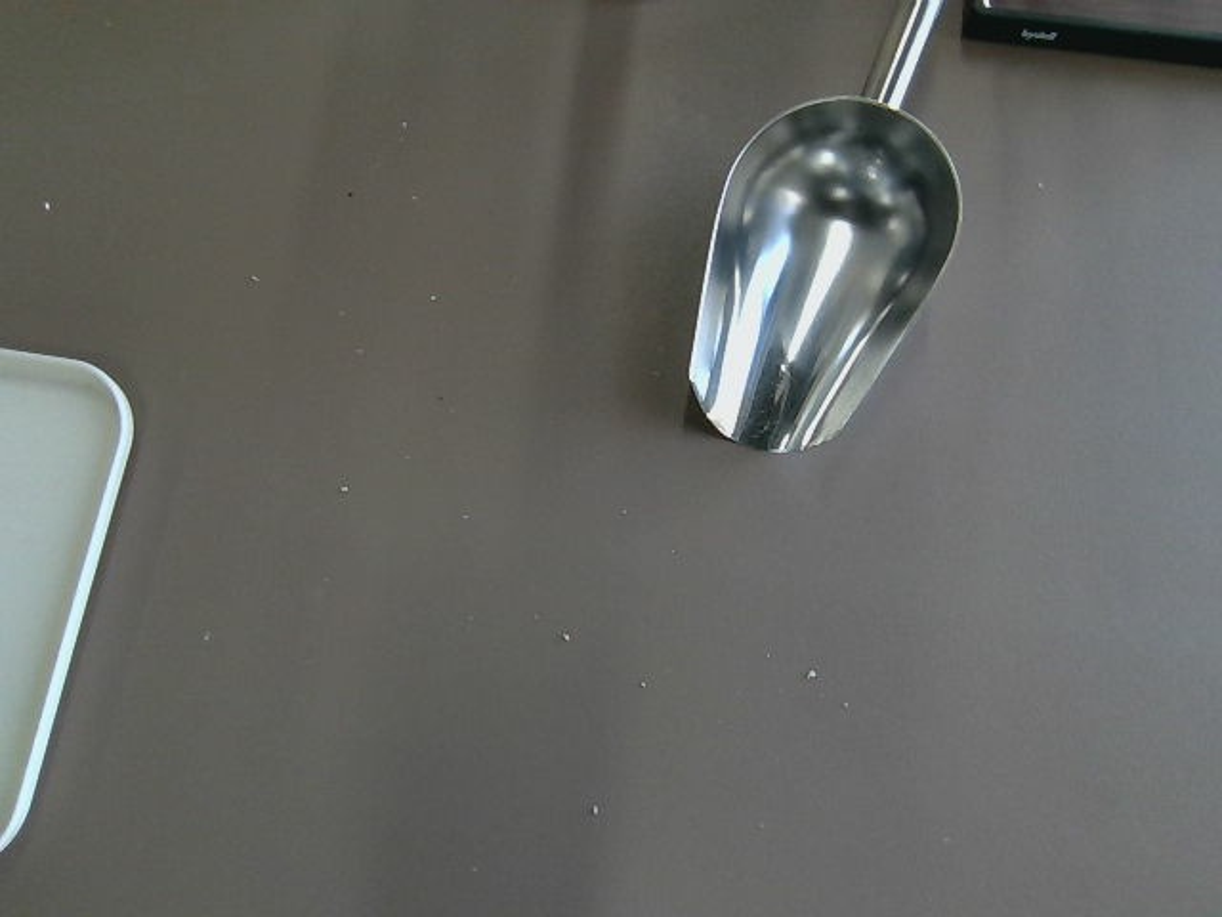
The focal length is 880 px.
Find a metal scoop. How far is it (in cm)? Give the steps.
Position in the image: (821, 304)
Opposite edges: (730, 168), (940, 273)
Apparent size = √((940 - 730)² + (273 - 168)²) = 235 px
Actual size ≈ 9.7 cm
Depth = focal length × actual size / apparent size = 880 × 9.7 / 235 = 36.3 cm
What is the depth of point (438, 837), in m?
0.36
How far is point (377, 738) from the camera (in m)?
0.37
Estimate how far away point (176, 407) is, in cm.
40.1
